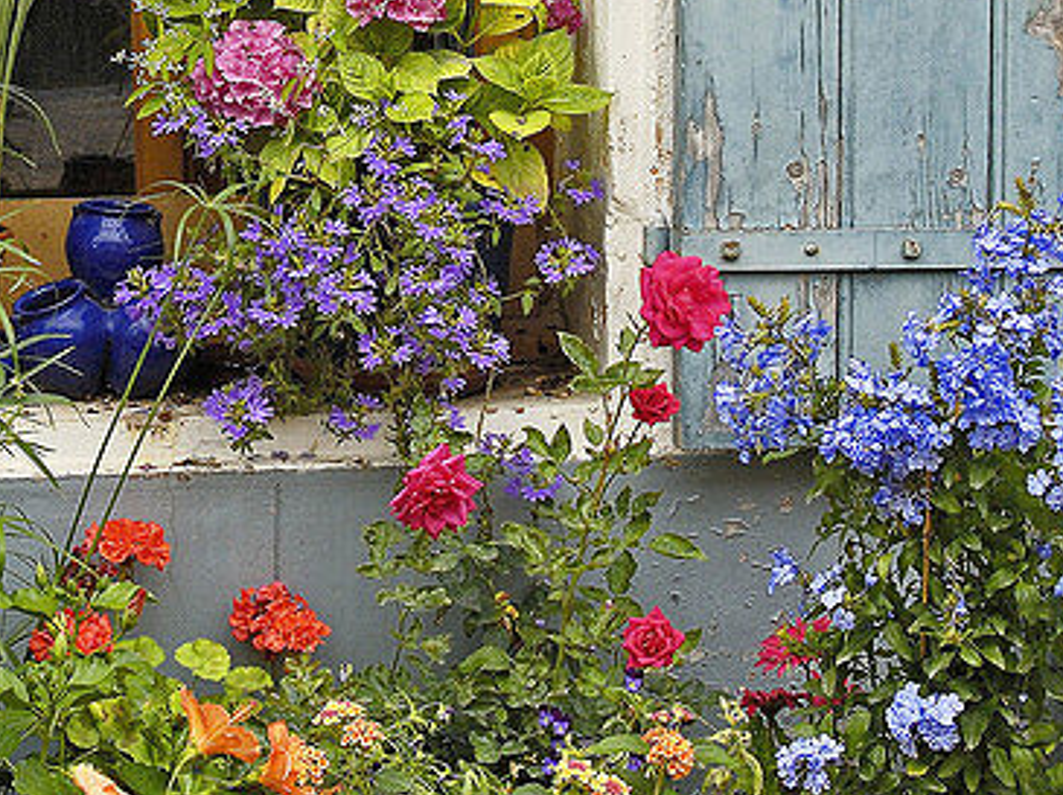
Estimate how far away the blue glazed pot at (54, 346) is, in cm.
347.1
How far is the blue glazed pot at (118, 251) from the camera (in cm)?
349.0
